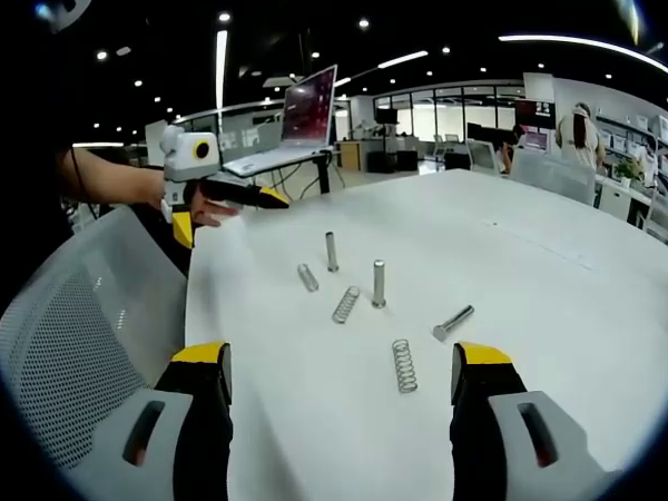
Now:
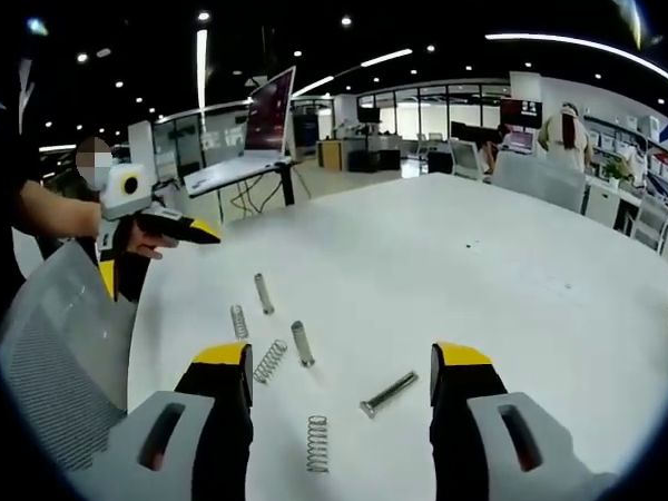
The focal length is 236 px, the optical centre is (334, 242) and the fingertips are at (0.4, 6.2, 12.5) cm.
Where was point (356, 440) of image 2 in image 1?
[435, 359]
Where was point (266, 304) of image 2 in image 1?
[332, 262]
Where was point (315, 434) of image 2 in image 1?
[402, 355]
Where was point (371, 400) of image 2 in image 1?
[443, 324]
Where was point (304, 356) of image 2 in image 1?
[377, 298]
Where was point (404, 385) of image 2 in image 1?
[465, 314]
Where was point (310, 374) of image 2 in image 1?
[382, 313]
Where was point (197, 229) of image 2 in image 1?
[266, 195]
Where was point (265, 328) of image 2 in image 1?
[333, 282]
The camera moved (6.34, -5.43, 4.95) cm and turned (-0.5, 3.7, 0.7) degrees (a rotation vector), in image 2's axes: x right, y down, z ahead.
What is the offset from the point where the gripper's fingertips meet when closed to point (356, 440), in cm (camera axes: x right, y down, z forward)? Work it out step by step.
Match in image 1: (435, 359)
Lens distortion: too large to triangulate
Depth ≈ 14.1 cm
Right of the camera ≈ 1.8 cm
Down from the camera ≈ 16.1 cm
From the fingertips = (right, down, depth) - fingertips = (1.8, 16.1, 14.1) - (0.4, 6.2, 12.5) = (1.4, 9.9, 1.6) cm
Between the fingers? no
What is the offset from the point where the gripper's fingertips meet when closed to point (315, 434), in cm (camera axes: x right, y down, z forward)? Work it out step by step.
Match in image 1: (402, 355)
Lens distortion: too large to triangulate
Depth ≈ 14.8 cm
Right of the camera ≈ -1.5 cm
Down from the camera ≈ 16.0 cm
From the fingertips = (right, down, depth) - fingertips = (-1.5, 16.0, 14.8) - (0.4, 6.2, 12.5) = (-1.9, 9.8, 2.3) cm
Between the fingers? no
